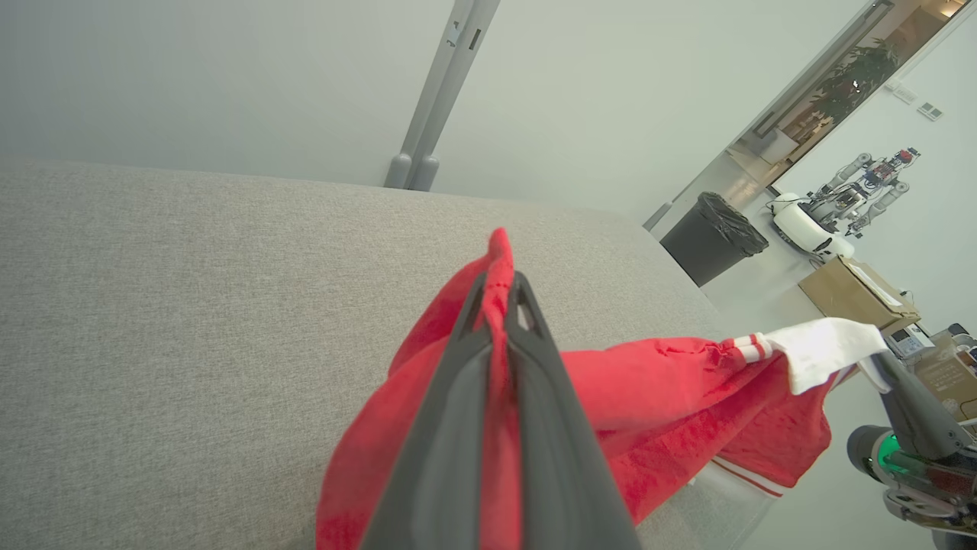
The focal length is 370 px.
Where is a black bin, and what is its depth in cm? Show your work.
Position in the image: (714, 237)
Opposite edges: (686, 213), (733, 264)
Apparent span = sqrt((733 - 686)**2 + (264 - 213)**2) = 69 px
Physical span ~ 23.6 cm
Depth = focal length * physical span / apparent span = 370 * 23.6 / 69 = 126.6 cm
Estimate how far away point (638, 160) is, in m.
1.079
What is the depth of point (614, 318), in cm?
47.8
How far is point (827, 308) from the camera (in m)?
2.002
